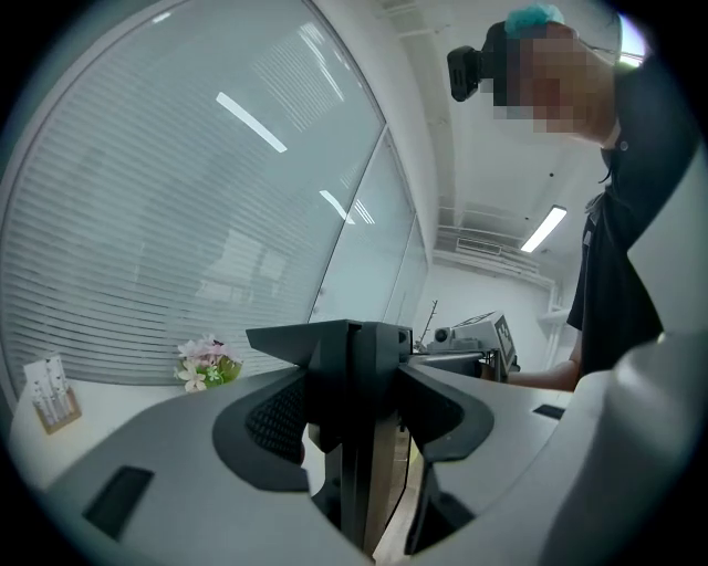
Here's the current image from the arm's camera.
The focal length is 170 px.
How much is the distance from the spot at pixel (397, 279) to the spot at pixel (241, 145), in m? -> 1.64m
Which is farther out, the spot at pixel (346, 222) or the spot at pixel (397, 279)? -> the spot at pixel (397, 279)
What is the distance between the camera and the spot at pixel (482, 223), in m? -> 2.54m
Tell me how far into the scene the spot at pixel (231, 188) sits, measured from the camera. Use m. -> 0.37m
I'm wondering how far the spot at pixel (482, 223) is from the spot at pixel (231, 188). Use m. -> 3.59m
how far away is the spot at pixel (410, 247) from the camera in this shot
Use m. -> 1.90m
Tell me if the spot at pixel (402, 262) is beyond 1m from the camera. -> yes
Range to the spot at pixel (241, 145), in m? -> 0.34m
